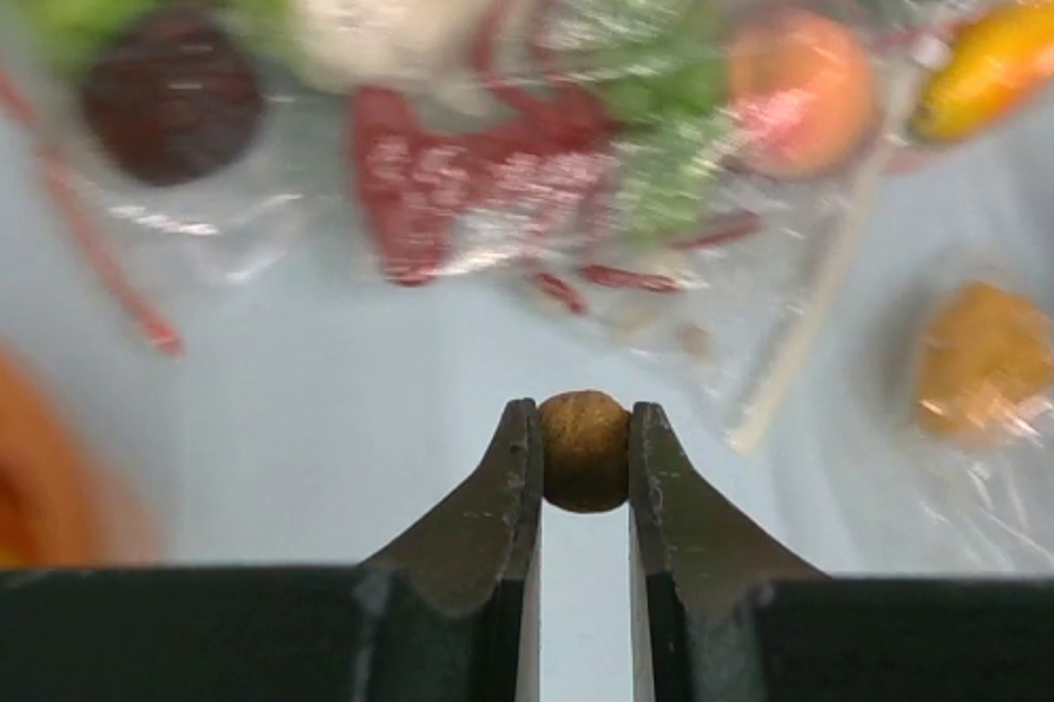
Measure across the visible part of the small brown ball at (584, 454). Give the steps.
Actual size ≈ 1.9 cm
Edges: (584, 392), (584, 512)
Apparent size = 512 − 392 = 120 px
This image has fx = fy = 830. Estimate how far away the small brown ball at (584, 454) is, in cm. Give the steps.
Distance from the camera = focal length × actual size / apparent size = 830 × 1.9 / 120 = 13.1 cm
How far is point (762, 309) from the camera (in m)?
0.408
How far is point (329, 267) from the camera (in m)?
0.355
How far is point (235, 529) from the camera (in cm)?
32.0
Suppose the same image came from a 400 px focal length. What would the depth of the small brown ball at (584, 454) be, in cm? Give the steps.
Distance from the camera = focal length × actual size / apparent size = 400 × 1.9 / 120 = 6.3 cm
